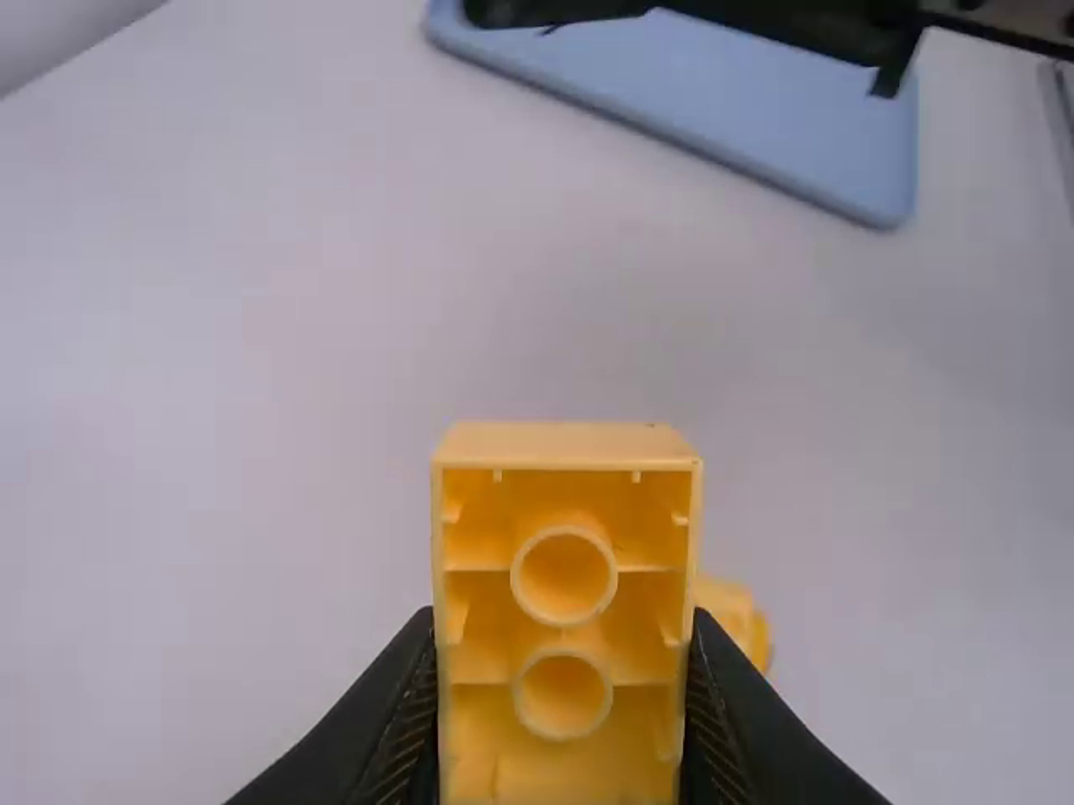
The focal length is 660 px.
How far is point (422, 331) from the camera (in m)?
0.324
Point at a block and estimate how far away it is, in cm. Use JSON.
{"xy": [568, 520], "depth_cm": 7.8}
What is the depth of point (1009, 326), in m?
0.435
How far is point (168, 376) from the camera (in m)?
0.281
